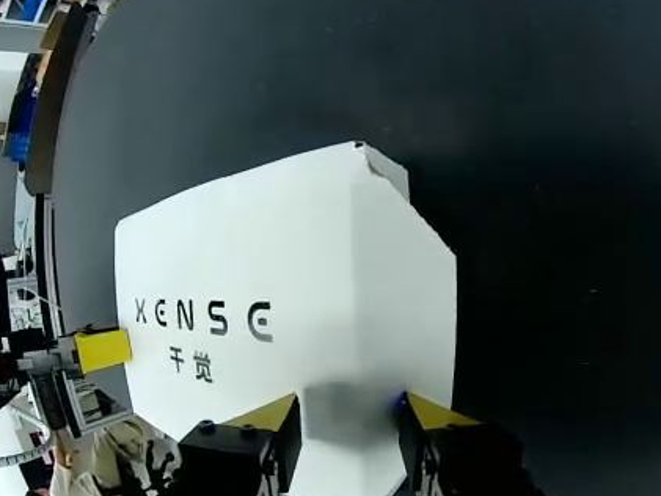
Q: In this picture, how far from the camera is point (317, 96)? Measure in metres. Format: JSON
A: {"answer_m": 0.16}
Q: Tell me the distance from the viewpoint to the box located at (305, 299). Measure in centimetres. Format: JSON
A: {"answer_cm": 11}
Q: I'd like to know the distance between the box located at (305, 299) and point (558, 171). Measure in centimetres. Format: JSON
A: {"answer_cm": 10}
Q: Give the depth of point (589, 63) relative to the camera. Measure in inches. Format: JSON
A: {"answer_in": 3}
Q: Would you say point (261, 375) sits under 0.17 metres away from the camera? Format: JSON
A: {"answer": true}
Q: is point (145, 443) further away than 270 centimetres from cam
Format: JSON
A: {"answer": false}
